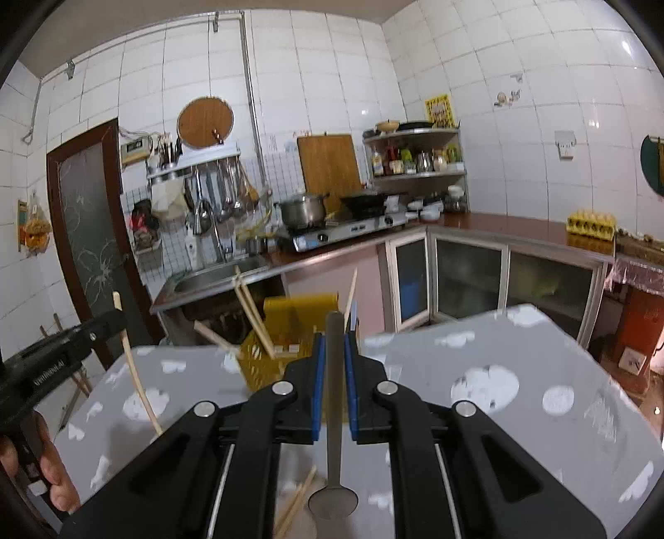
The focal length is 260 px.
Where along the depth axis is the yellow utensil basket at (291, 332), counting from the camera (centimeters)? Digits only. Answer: 35.2
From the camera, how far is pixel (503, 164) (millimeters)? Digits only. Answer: 1322
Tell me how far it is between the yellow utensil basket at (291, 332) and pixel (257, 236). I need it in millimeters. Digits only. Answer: 1250
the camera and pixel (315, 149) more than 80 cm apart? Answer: yes
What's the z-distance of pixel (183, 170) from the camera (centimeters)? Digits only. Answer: 121.9
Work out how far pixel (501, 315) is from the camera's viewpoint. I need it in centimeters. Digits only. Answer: 45.0
